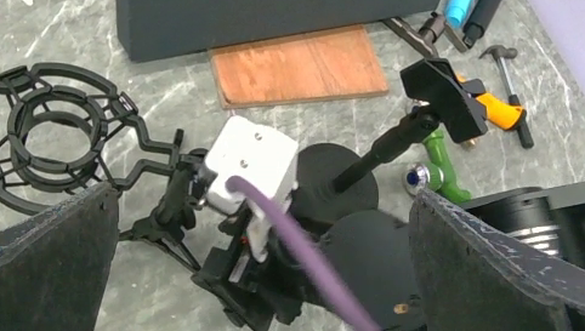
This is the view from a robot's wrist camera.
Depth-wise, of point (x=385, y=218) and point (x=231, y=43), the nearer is point (x=385, y=218).
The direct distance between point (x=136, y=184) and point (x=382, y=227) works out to 31.3 cm.
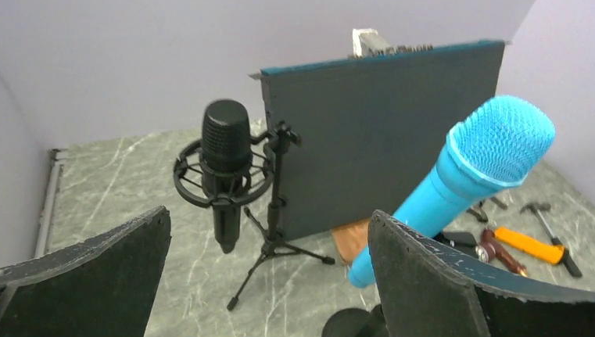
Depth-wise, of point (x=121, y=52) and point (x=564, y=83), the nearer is point (x=121, y=52).
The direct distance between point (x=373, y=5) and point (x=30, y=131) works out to 78.0 cm.
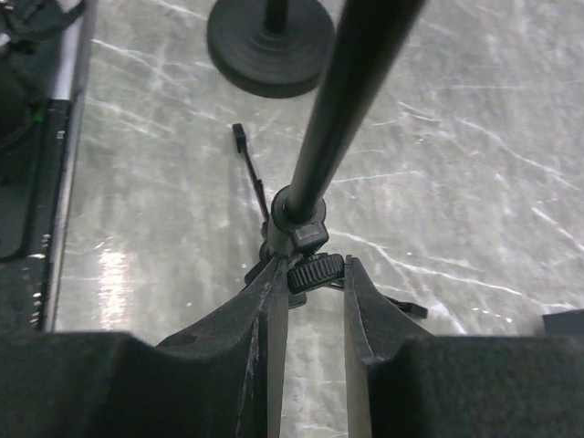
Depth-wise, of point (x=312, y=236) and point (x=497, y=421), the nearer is point (x=497, y=421).
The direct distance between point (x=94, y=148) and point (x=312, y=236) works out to 23.2 cm.
